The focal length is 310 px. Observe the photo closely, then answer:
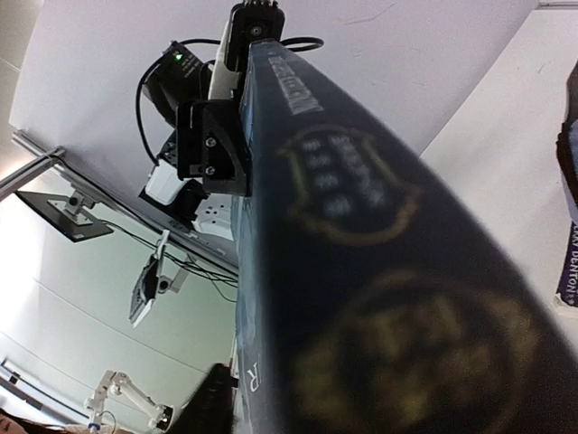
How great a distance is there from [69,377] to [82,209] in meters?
2.009

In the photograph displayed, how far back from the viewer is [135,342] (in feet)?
4.954

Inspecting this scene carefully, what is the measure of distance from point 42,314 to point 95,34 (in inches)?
68.54

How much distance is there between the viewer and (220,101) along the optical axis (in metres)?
0.207

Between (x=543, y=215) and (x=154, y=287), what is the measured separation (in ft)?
2.363

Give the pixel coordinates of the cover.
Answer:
(379, 299)

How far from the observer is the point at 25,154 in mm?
647

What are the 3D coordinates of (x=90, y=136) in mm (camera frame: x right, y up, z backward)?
(-472, 198, -651)

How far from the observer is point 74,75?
571 millimetres

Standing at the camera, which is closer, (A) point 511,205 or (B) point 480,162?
(A) point 511,205

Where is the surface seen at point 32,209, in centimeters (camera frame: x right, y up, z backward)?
(-57.7, 1.9, -56.1)

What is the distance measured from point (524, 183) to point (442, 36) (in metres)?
0.381

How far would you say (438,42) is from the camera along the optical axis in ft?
1.753

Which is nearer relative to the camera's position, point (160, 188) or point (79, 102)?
point (160, 188)

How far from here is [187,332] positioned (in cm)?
144.6

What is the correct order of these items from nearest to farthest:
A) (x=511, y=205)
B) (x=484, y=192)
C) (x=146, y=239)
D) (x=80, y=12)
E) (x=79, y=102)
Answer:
(x=511, y=205), (x=484, y=192), (x=80, y=12), (x=79, y=102), (x=146, y=239)

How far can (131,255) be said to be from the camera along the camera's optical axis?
1226 millimetres

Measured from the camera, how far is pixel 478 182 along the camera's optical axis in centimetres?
44.2
